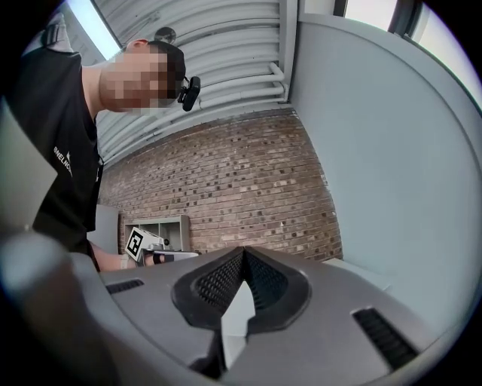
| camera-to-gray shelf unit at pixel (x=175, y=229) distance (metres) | 0.993 |
